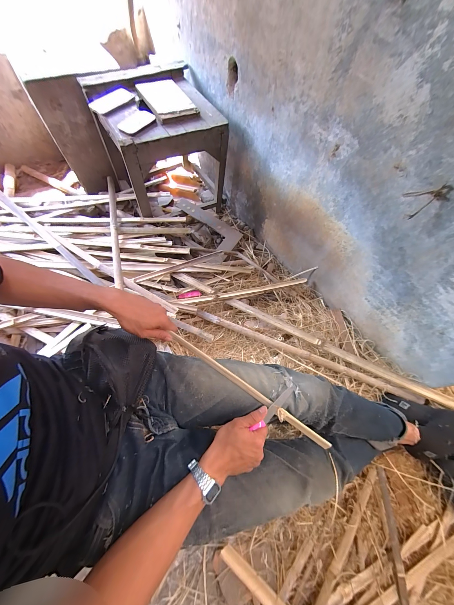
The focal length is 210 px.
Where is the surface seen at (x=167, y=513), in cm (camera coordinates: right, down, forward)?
(-9.3, 33.1, 33.7)

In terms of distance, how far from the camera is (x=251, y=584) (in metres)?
0.511

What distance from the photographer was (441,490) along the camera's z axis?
626 millimetres

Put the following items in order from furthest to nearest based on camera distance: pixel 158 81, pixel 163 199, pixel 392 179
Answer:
1. pixel 163 199
2. pixel 158 81
3. pixel 392 179

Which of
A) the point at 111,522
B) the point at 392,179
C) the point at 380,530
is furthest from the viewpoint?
the point at 380,530

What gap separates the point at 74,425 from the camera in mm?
328

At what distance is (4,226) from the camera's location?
3.068 feet

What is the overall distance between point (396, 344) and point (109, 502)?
2.932ft

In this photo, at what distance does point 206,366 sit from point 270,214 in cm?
78.6

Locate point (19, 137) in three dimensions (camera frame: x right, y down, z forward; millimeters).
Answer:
(-1153, -917, 1191)

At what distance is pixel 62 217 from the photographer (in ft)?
3.404

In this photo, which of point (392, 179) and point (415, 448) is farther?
point (415, 448)

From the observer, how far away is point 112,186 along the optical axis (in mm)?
1143

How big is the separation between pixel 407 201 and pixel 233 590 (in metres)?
1.053

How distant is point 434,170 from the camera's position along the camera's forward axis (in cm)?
46.3

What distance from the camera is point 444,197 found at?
468 mm

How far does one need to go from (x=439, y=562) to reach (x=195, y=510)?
73.4 centimetres

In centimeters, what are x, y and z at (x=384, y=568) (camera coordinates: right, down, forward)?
(40.8, 68.8, 55.5)

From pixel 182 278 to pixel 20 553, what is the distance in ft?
2.669

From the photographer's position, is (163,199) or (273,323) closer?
(273,323)

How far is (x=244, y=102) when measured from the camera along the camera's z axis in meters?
0.806

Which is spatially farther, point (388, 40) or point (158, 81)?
point (158, 81)

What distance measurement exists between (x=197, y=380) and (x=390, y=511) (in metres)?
0.686
